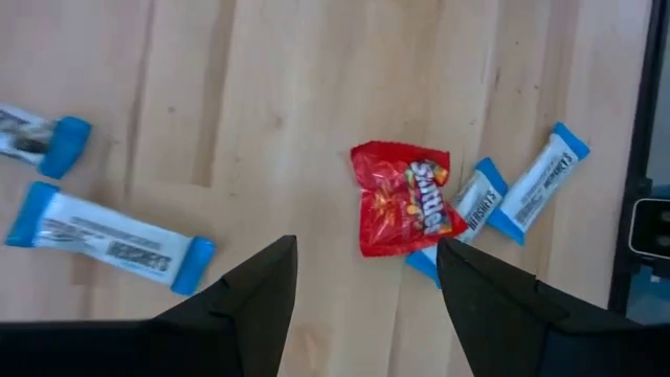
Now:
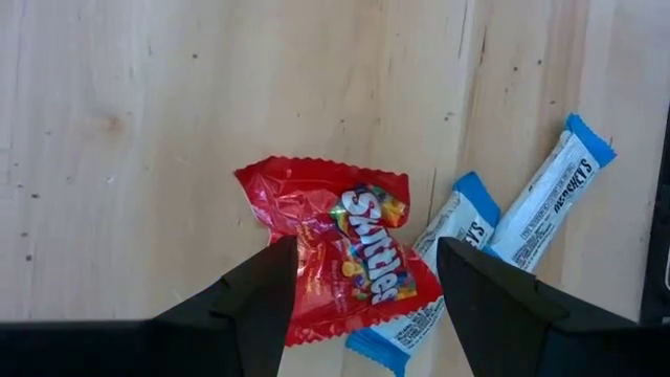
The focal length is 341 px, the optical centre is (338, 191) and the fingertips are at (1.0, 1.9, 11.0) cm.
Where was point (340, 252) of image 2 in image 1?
[406, 199]
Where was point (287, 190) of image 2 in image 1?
[379, 160]
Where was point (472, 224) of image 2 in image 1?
[488, 192]
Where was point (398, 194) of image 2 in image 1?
[443, 164]
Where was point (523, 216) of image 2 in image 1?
[523, 189]
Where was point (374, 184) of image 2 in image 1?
[429, 158]
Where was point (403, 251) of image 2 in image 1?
[444, 200]
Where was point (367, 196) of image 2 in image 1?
[425, 165]
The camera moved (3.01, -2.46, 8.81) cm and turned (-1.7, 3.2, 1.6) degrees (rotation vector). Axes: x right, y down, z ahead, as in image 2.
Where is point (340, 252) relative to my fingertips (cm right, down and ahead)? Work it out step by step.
Match in image 1: (406, 199)
Lens distortion: small
Without the rotation = (406, 199) rotated by (1.7, -3.2, -1.6) degrees = (386, 187)
Parallax in y = 187 - 252 = -65 px
Pixels from centre = 187 - 191 = -4 px
Depth = (focal length * move down - pixels from centre * move ahead) / parallax = (341 * (-2.46) - (-4) * 8.81) / (-65) = (-838.86 - (-35.24)) / (-65) = -803.62 / (-65) = 12.4 cm
Right of the camera = (x - centre x) * depth / focal length = (340 - 338) * 12.4 / 341 = 0.1 cm
Down from the camera = (y - centre y) * depth / focal length = (252 - 191) * 12.4 / 341 = 2.2 cm
Offset = (right, down, depth) - fingertips = (0.1, 2.2, 12.4) - (1.0, 1.9, 11.0) = (-0.9, 0.3, 1.4) cm
Between the fingers? maybe
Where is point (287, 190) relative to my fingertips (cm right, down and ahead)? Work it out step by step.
Match in image 1: (379, 160)
Lens distortion: small
Without the rotation = (379, 160) rotated by (1.7, -3.2, -1.6) degrees = (359, 149)
Parallax in x = 359 - 287 = 72 px
Pixels from centre = 359 - 338 = 21 px
Depth = (focal length * move right - pixels from centre * move ahead) / parallax = (341 * 3.01 - 21 * 8.81) / 72 = (1026.41 - 185.01) / 72 = 841.4 / 72 = 11.7 cm
Right of the camera = (x - centre x) * depth / focal length = (287 - 338) * 11.7 / 341 = -1.7 cm
Down from the camera = (y - centre y) * depth / focal length = (190 - 191) * 11.7 / 341 = 0.0 cm
Offset = (right, down, depth) - fingertips = (-1.7, 0.0, 11.7) - (1.0, 1.9, 11.0) = (-2.7, -1.9, 0.7) cm
Between the fingers? maybe
